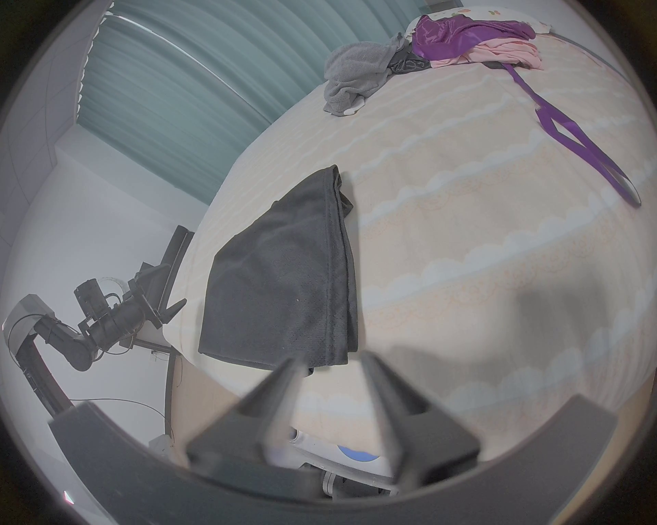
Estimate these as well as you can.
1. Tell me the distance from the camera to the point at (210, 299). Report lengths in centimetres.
27.8 centimetres
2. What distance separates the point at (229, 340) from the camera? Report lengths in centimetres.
20.2 centimetres
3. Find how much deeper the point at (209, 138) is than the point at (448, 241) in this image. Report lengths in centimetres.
125.0 centimetres
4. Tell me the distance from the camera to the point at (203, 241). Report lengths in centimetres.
62.5 centimetres
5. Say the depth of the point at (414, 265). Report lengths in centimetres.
11.8 centimetres
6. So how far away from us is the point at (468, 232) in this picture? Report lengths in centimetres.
10.2 centimetres
